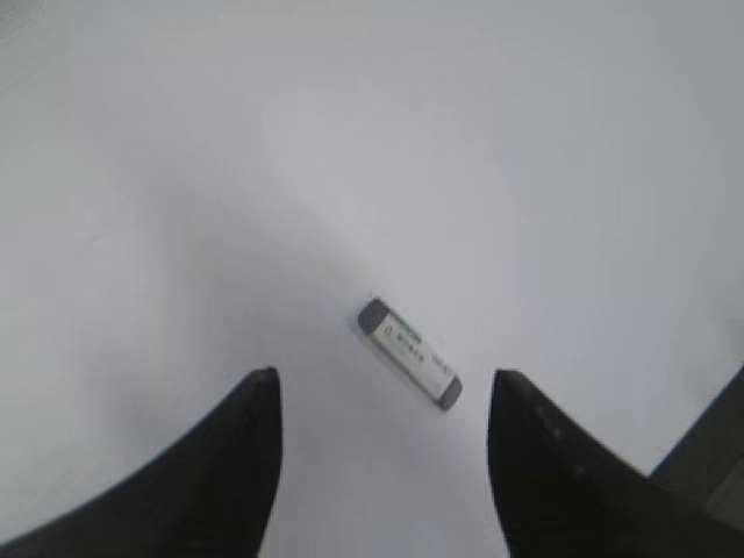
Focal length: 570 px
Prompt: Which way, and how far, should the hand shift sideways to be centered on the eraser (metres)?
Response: right: 0.014

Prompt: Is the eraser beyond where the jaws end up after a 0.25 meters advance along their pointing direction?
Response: No

